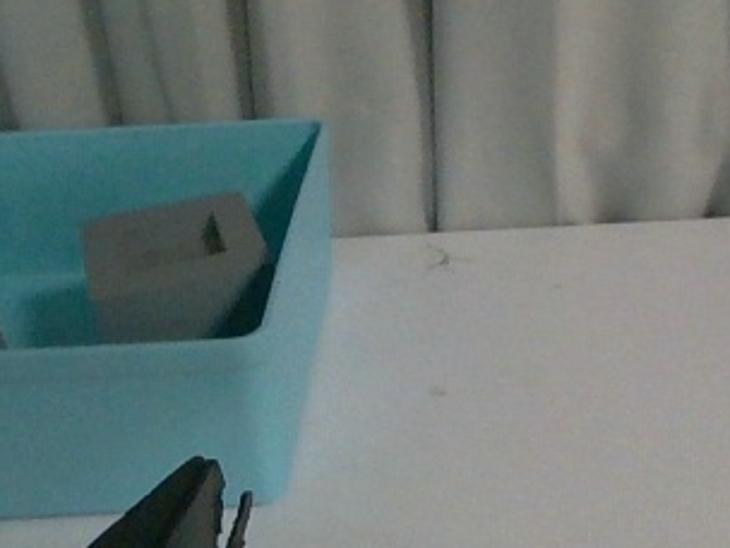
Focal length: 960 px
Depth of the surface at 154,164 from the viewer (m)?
Depth: 0.618 meters.

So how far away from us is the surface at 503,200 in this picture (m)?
0.658 meters from the camera.

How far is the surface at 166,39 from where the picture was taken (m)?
0.598 meters, roughly.

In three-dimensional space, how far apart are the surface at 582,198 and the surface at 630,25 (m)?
Around 0.130 meters.

